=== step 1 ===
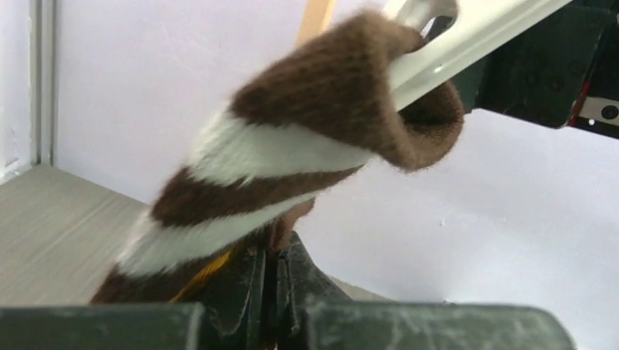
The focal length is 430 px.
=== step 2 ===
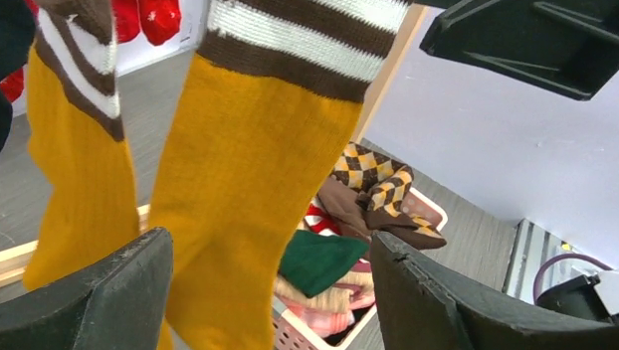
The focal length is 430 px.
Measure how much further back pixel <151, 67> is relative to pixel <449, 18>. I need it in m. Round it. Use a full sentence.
Taking pixel <449, 18> as the reference, pixel <151, 67> is farther away by 0.65m.
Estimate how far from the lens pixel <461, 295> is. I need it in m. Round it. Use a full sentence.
The estimated depth of pixel <461, 295> from the camera is 0.09m.
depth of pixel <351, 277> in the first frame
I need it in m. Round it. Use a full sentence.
Pixel <351, 277> in the first frame is at a depth of 0.71m.
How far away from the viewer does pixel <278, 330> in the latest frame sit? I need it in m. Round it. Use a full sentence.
Pixel <278, 330> in the latest frame has a depth from the camera of 0.44m.
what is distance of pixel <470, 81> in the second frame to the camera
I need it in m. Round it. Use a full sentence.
In camera coordinates, pixel <470, 81> in the second frame has a depth of 0.73m.
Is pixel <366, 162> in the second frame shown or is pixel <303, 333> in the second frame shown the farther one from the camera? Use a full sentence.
Seen from the camera, of pixel <366, 162> in the second frame shown and pixel <303, 333> in the second frame shown the further one is pixel <366, 162> in the second frame shown.
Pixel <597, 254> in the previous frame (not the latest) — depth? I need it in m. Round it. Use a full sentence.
The estimated depth of pixel <597, 254> in the previous frame (not the latest) from the camera is 0.63m.
